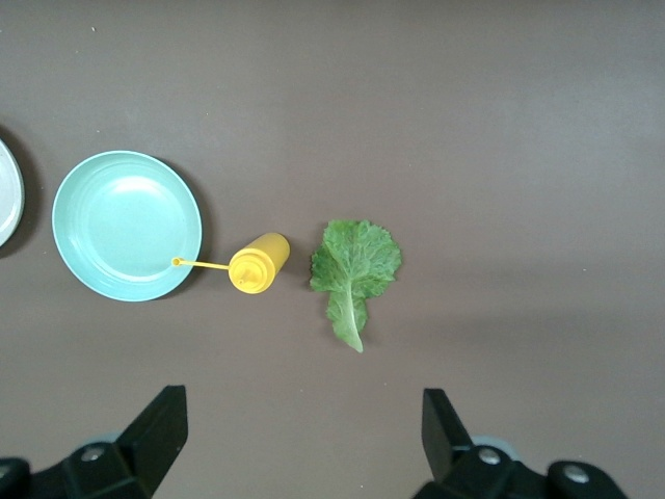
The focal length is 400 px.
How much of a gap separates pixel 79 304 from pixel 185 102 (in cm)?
32.2

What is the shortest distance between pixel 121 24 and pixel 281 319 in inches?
17.13

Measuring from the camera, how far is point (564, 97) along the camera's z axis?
0.51 metres

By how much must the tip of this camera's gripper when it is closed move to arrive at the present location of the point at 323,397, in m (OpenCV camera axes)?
(-0.006, 0.152, 0.418)

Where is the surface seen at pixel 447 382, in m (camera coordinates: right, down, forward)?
(0.160, 0.187, 0.573)

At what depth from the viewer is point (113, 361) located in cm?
58.1

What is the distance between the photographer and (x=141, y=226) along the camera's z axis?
0.54 m

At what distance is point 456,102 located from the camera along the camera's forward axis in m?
0.51

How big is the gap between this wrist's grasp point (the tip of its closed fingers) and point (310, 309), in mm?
398

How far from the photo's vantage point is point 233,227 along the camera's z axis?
545mm

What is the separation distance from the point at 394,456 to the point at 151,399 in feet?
1.21

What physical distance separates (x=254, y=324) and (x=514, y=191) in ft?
1.30

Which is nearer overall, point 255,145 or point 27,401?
point 255,145

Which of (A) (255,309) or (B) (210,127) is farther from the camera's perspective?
(A) (255,309)

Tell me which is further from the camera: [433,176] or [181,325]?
[181,325]

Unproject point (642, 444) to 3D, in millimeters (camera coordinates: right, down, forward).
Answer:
(448, 281, 581)

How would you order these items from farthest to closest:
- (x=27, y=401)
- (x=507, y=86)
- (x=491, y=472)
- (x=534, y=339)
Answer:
1. (x=27, y=401)
2. (x=534, y=339)
3. (x=507, y=86)
4. (x=491, y=472)

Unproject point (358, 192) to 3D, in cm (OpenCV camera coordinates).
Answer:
(3.2, -7.7, 53.3)

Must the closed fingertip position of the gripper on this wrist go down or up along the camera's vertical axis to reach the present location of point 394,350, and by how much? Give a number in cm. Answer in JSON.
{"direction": "down", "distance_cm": 8.1}

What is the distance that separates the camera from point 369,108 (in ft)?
1.69

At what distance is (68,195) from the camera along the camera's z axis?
1.711ft

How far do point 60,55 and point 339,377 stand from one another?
56.7 centimetres

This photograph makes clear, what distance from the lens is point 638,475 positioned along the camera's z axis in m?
0.59

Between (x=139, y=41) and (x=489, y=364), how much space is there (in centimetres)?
63.7

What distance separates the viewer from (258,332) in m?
0.57

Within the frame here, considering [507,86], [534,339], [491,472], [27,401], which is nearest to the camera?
[491,472]

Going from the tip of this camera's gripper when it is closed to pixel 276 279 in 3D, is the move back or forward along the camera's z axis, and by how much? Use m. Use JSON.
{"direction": "forward", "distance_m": 0.391}
